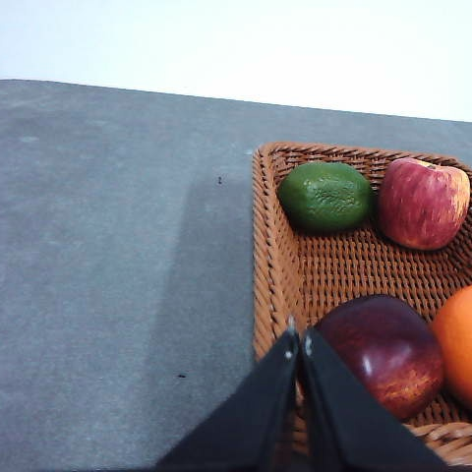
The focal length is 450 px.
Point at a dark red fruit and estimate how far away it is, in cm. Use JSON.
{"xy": [389, 354], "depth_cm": 19.7}
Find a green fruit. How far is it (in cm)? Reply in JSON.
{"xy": [325, 196], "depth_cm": 34.8}
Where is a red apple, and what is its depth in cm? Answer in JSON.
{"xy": [424, 202], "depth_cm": 33.6}
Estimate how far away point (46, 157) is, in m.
0.464
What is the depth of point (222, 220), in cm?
40.2
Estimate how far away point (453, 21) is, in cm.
66.4
